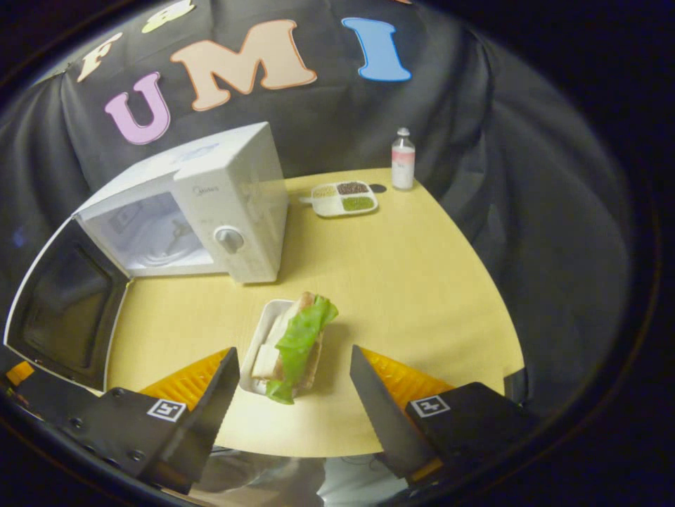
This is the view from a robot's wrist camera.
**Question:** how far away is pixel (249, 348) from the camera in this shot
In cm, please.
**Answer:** 27.3 cm

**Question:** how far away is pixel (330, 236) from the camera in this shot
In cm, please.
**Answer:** 46.7 cm

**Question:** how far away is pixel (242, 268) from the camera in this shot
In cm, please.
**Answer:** 34.8 cm

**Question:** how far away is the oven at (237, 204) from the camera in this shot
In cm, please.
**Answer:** 25.6 cm

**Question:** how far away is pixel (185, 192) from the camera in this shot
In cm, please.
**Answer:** 22.9 cm

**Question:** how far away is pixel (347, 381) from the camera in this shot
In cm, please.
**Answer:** 25.8 cm

